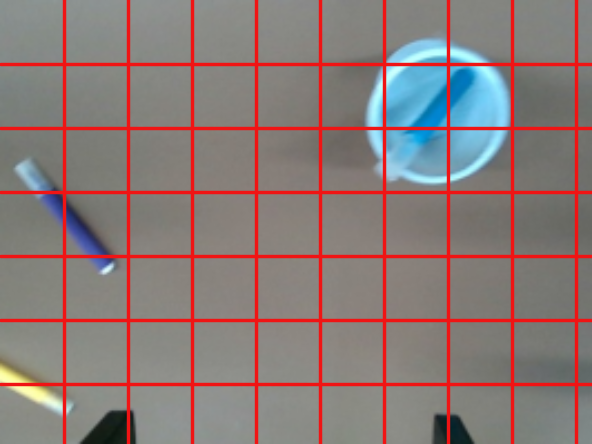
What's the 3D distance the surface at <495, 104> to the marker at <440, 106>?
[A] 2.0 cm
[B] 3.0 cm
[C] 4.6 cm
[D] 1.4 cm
[C] 4.6 cm
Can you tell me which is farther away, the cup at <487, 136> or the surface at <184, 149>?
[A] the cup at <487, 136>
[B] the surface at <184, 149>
[B] the surface at <184, 149>
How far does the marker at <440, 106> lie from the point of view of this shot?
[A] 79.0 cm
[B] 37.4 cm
[B] 37.4 cm
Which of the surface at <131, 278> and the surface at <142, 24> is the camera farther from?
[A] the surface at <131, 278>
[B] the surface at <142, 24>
[A] the surface at <131, 278>
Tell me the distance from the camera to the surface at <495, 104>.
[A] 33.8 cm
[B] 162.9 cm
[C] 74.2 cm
[A] 33.8 cm
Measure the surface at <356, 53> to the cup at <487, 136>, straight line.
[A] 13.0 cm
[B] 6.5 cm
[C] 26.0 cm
[A] 13.0 cm
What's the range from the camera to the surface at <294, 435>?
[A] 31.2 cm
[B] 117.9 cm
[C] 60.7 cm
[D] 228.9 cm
[C] 60.7 cm
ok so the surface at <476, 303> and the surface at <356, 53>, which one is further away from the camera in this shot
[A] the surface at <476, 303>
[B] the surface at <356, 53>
[A] the surface at <476, 303>
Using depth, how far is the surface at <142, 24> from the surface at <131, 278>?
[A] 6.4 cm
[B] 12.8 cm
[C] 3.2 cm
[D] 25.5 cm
[D] 25.5 cm
